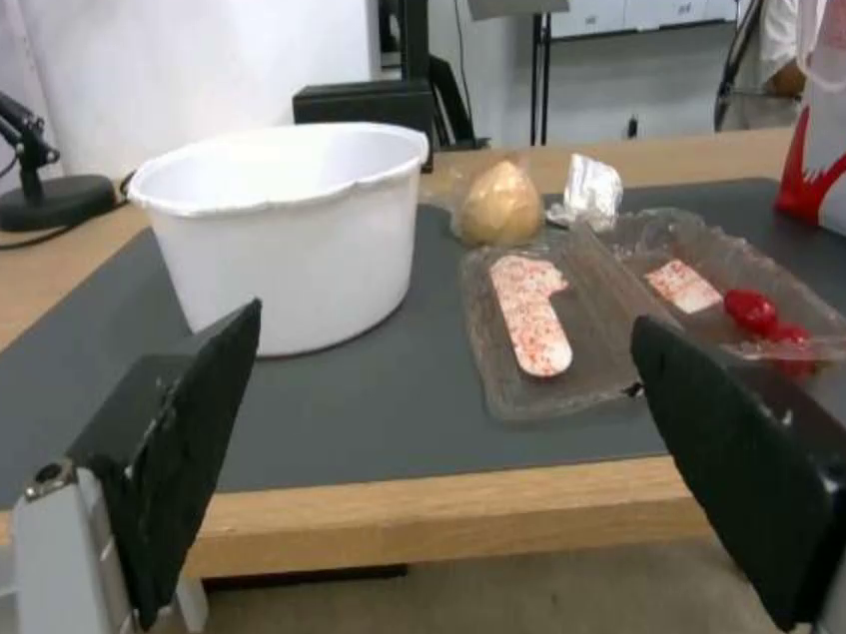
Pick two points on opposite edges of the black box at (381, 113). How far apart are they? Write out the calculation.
True size ≈ 19.6 cm
Opposite edges: (294, 113), (432, 113)
Size in pixels = 432 - 294 = 138 px
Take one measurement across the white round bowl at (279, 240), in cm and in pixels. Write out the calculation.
True size ≈ 17.6 cm
Opposite edges: (165, 261), (415, 217)
Size in pixels = √((415 - 165)² + (261 - 217)²) = 254 px
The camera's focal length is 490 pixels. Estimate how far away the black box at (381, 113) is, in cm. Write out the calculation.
Distance from the camera = focal length · true size / size in pixels = 490 · 19.6 / 138 = 69.6 cm
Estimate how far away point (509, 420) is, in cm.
28.1
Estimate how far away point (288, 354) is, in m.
0.340
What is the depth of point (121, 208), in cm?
68.1
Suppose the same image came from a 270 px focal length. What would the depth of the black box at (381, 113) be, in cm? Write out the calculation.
Distance from the camera = focal length · true size / size in pixels = 270 · 19.6 / 138 = 38.3 cm
